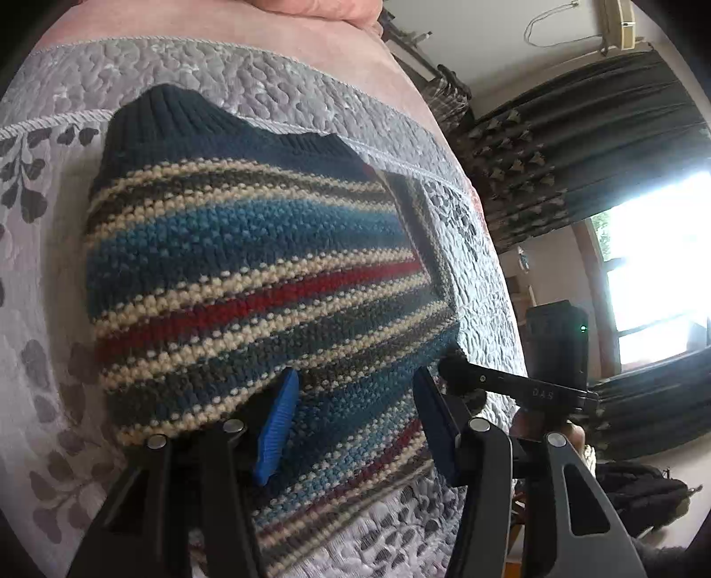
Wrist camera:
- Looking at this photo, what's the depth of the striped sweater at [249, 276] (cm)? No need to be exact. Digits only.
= 12
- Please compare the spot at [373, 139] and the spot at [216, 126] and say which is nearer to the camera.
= spot at [216, 126]
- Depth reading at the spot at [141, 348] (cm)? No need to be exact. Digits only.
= 8
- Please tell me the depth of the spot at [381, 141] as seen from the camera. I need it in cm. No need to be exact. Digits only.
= 35
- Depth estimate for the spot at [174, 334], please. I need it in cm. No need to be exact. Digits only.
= 9
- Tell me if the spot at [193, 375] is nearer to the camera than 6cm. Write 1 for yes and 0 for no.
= 0
